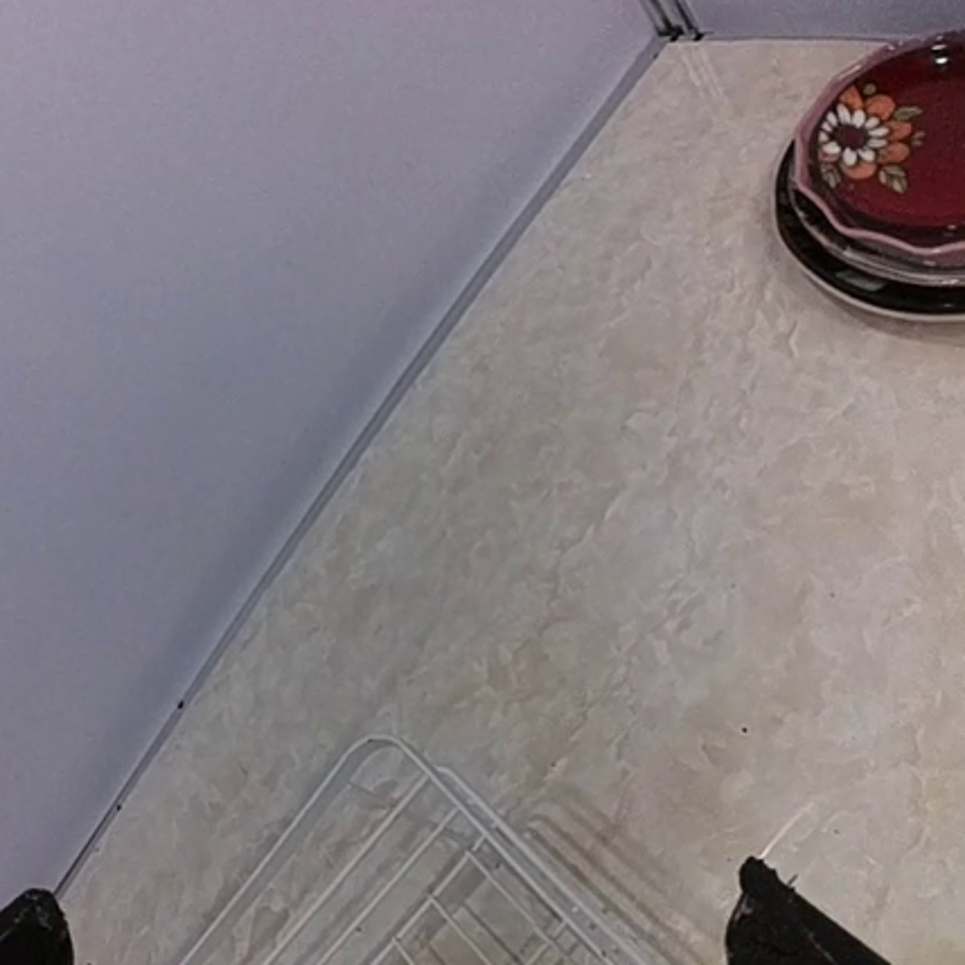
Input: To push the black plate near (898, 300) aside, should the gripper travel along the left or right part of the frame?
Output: right
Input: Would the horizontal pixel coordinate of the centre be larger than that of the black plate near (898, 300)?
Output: no
